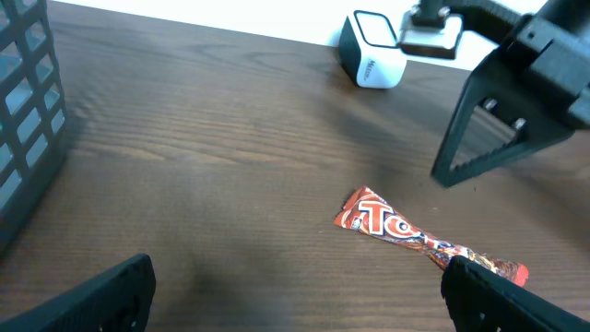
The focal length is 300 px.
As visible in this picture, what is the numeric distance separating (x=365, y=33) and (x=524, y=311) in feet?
1.607

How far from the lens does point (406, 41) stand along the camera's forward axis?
0.699 ft

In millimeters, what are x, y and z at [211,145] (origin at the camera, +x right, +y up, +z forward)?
(-95, 24, 331)

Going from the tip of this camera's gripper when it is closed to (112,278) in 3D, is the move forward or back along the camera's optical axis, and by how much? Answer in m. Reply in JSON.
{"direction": "back", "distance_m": 0.018}

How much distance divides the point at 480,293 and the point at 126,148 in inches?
12.52

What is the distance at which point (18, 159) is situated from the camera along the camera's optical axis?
19.1 centimetres

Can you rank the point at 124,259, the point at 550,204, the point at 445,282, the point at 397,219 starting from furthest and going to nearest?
1. the point at 550,204
2. the point at 397,219
3. the point at 124,259
4. the point at 445,282

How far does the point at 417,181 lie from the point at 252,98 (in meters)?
0.241

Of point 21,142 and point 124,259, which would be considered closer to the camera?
point 21,142

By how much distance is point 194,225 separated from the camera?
0.257m

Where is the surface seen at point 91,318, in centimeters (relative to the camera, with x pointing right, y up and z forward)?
(-4.9, -3.6, 7.1)

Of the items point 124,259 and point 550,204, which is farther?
point 550,204

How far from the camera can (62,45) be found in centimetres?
40.4

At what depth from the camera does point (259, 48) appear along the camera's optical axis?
1.732 feet

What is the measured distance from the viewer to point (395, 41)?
49.5 centimetres

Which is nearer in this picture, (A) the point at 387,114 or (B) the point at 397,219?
(B) the point at 397,219

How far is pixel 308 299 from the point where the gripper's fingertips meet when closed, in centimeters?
15.5

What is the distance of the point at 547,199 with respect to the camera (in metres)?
0.397

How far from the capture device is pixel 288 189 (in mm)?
309

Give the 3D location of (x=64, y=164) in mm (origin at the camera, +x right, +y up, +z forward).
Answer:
(-213, 2, 272)

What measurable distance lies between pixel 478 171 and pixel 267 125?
24.3 cm

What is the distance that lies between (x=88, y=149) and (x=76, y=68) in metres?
0.158

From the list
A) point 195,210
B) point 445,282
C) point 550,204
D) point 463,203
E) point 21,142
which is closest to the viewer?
point 445,282

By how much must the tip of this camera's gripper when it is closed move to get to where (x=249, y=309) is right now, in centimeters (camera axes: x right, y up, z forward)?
(-3.4, -7.1, 12.3)

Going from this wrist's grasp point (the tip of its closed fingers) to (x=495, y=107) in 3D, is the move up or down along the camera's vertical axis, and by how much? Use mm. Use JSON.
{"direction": "up", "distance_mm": 72}

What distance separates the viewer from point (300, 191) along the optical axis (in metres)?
0.311

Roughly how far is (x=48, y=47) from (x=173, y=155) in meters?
0.132
